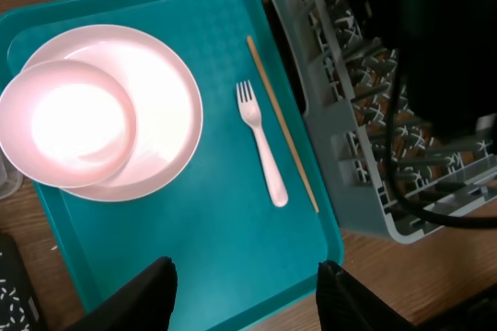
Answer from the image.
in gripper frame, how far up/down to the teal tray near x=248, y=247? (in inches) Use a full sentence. The gripper's vertical error to the teal tray near x=248, y=247, expressed in its own frame, is 7.1 inches down.
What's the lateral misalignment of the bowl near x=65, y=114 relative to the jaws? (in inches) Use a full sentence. To line the gripper up with the bowl near x=65, y=114, it needs to move 7.4 inches left.
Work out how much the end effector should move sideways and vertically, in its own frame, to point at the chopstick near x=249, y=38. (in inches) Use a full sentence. In the end effector's frame, pointing the fingers straight at the chopstick near x=249, y=38 calls for a shift of 0.1 inches right and 2.0 inches up.
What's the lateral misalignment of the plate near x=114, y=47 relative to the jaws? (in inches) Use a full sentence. To line the gripper up with the plate near x=114, y=47, it needs to move 5.7 inches left.
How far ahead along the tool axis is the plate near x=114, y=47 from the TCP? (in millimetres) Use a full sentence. The remaining forward travel before the fingers are even with the plate near x=114, y=47 is 276 millimetres.
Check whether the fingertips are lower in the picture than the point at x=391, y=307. No.
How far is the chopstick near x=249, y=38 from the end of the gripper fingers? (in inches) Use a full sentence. The distance from the fingertips to the chopstick near x=249, y=38 is 13.2 inches.
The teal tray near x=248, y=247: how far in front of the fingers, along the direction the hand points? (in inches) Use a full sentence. The along-axis distance from the fingertips to the teal tray near x=248, y=247 works out to 8.5 inches.
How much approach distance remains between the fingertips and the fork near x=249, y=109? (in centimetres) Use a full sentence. Looking down the gripper's axis, the fingertips are behind the fork near x=249, y=109 by 28.7 centimetres.
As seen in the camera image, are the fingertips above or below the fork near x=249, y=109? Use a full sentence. In the camera image, the fingertips are below the fork near x=249, y=109.
